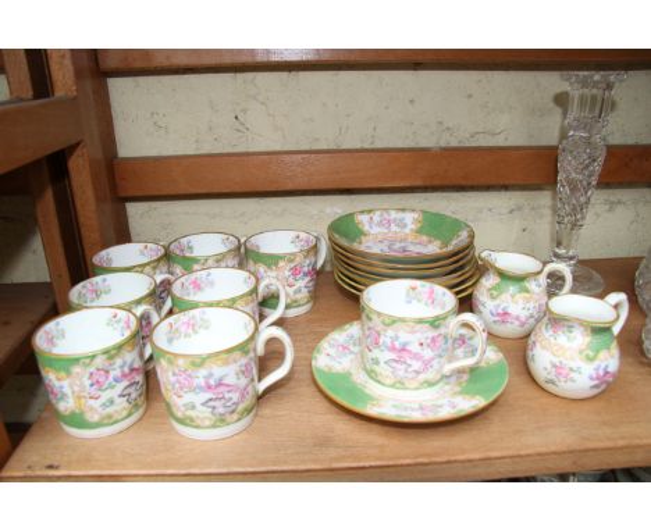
The estimated width of the floral patterned teacup at x=213, y=369 is 7.6 cm.
A gripper closing on the porcelain milk jug at x=577, y=345 needs an opening of about 7.2 cm.
The actual length of the porcelain saucer at x=405, y=403 is close to 11.6 cm.
A ruler laid along the cut glass pedestal vase at x=580, y=170 would read about 16.7 cm.
